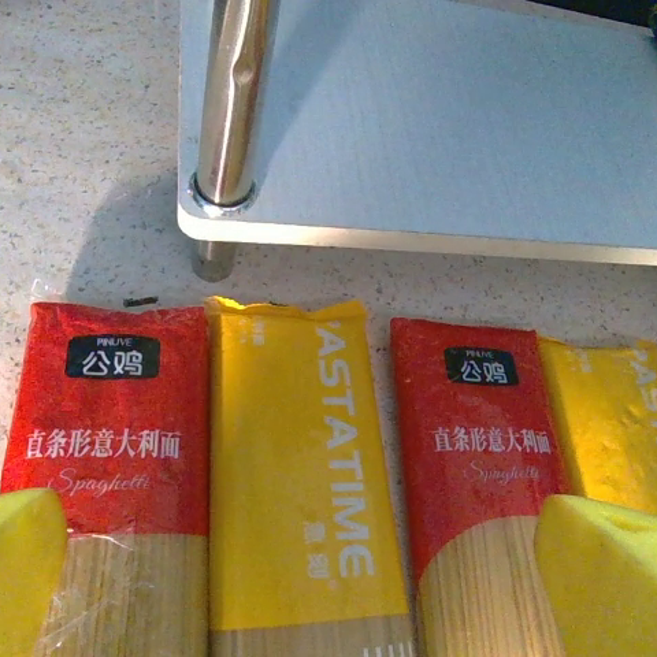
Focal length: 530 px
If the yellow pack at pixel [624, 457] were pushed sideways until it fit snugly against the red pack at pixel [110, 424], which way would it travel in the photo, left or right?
left

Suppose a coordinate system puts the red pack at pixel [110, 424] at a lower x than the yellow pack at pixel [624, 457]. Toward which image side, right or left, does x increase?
right

